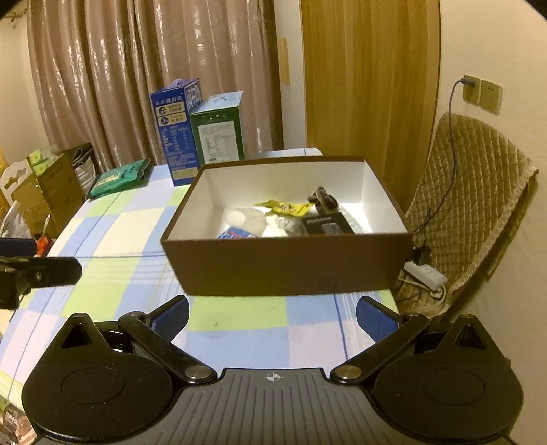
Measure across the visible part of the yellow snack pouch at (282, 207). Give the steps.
Actual size ≈ 11.1 cm
Opposite edges: (254, 205), (308, 210)
Size in the image = √((308 − 254)² + (210 − 205)²) = 54 px
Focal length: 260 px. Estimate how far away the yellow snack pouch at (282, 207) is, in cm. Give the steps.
Depth = focal length × actual size / size in the image = 260 × 11.1 / 54 = 53.4 cm
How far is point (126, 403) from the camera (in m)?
0.042
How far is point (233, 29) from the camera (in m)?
1.083
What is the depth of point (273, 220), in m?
0.510
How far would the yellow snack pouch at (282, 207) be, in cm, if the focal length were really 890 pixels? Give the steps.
Depth = focal length × actual size / size in the image = 890 × 11.1 / 54 = 182.9 cm
